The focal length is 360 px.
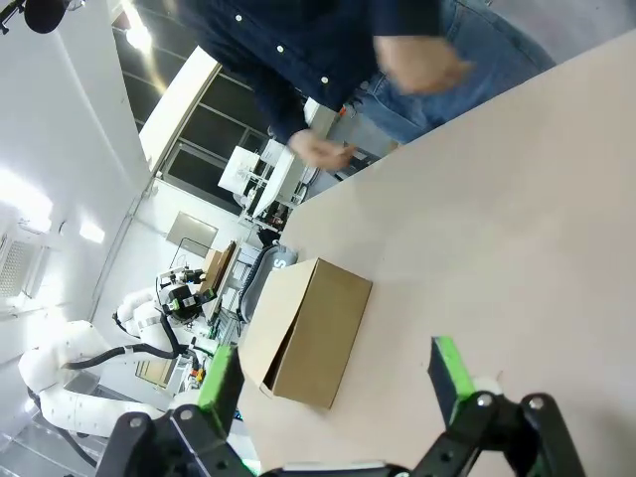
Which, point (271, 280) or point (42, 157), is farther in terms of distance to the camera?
point (42, 157)

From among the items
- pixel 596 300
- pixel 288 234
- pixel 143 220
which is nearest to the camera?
pixel 596 300

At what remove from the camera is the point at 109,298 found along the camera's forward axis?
5160 millimetres

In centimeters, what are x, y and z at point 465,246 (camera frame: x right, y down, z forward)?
(14.7, 0.1, 33.7)

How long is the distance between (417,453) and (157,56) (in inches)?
251.15

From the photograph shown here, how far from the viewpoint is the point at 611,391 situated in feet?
0.483

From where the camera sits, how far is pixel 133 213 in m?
5.427

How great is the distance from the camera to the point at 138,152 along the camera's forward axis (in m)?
4.551

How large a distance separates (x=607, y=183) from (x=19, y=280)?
11.912 ft

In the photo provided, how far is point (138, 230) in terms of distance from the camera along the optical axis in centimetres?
544.9

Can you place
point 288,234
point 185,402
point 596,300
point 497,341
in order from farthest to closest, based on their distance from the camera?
point 288,234
point 497,341
point 596,300
point 185,402

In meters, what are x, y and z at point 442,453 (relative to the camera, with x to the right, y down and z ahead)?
(0.032, 0.053, 0.078)

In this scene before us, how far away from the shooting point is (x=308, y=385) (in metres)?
0.434

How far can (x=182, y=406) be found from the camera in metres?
0.100

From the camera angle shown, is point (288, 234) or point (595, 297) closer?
point (595, 297)

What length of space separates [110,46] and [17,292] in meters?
2.319

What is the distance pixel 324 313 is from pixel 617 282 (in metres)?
0.338

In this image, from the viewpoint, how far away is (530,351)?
21.9 cm

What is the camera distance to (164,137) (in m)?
5.430

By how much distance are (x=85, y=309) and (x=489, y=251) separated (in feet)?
19.291

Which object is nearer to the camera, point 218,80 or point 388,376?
point 388,376

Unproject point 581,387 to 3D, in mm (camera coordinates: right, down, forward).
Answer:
(164, 88, 168)

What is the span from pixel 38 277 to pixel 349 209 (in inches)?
133.15
